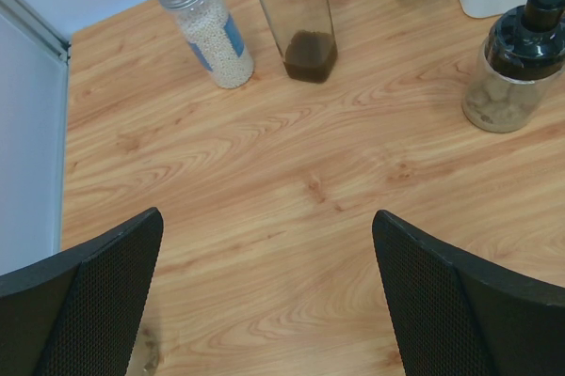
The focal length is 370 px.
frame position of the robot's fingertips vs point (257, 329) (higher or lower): Higher
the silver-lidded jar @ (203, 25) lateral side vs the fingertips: Left
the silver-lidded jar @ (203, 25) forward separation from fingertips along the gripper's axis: 28 centimetres
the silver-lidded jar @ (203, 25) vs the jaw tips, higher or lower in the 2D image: Higher
